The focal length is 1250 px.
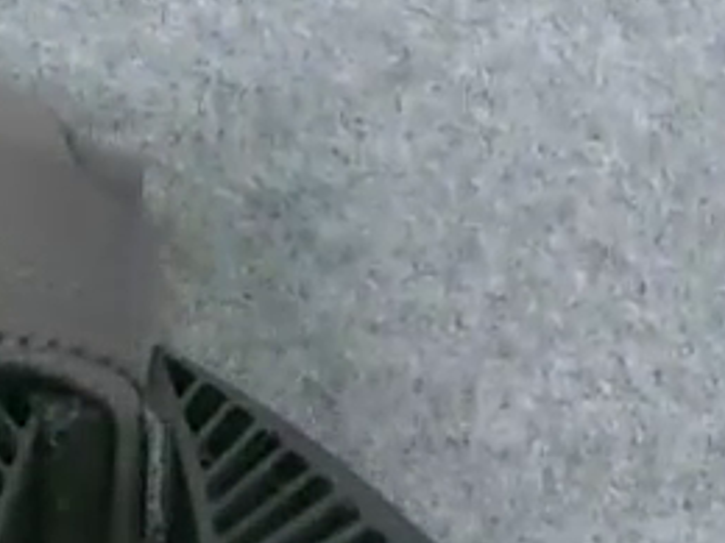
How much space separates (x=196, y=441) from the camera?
11.6 cm

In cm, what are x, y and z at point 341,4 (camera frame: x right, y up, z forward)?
(-0.5, 7.4, 34.3)

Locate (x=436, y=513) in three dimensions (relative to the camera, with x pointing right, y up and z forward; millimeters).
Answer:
(17, -58, 314)

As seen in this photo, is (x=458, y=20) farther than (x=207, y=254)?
Yes

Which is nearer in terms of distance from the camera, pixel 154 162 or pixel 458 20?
pixel 154 162

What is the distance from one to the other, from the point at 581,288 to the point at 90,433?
24.1cm

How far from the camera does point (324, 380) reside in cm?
31.1

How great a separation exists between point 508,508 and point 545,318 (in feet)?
0.168

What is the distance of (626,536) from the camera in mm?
334

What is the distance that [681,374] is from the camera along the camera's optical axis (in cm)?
35.5

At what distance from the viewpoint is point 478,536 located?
317mm

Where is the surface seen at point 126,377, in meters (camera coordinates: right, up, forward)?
(-0.024, -0.011, 0.128)

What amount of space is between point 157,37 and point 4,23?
0.130ft

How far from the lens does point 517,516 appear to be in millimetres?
323

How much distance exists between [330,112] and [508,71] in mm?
59

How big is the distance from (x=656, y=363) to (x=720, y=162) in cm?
6.8

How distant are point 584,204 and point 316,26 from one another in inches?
3.52

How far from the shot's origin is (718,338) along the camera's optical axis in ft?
1.194

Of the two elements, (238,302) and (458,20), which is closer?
(238,302)

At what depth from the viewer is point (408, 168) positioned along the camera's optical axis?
0.337m

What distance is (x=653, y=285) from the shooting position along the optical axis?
36.0 centimetres
